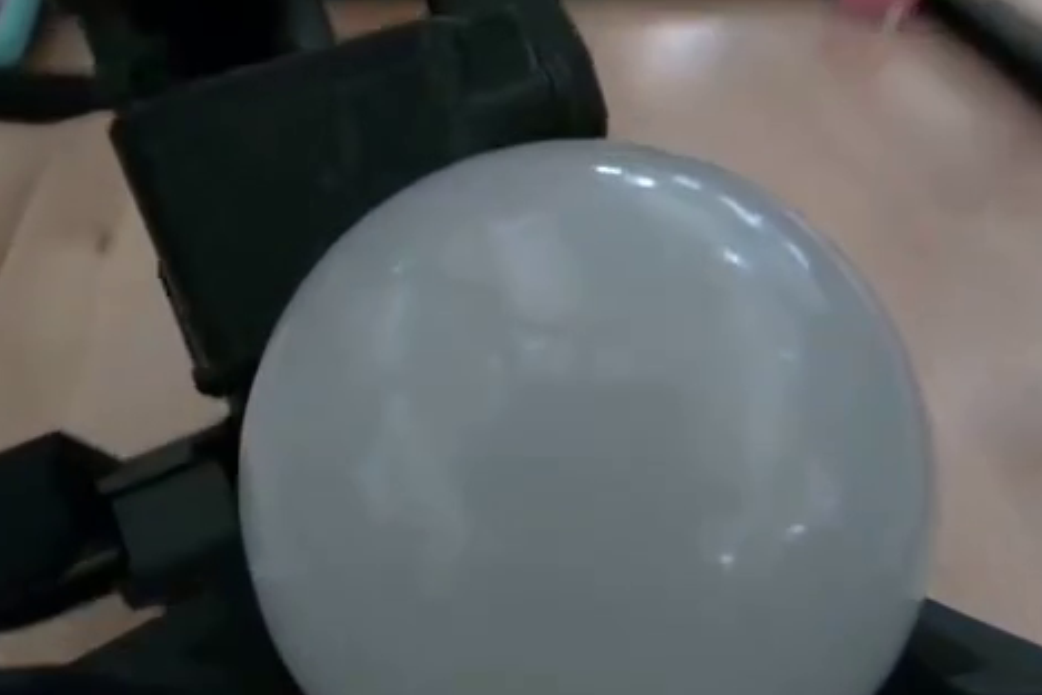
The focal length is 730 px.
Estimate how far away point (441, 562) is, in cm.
5.9
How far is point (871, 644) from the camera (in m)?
0.061
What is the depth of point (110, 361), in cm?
25.7
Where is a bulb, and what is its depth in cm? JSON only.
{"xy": [588, 462], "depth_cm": 5.8}
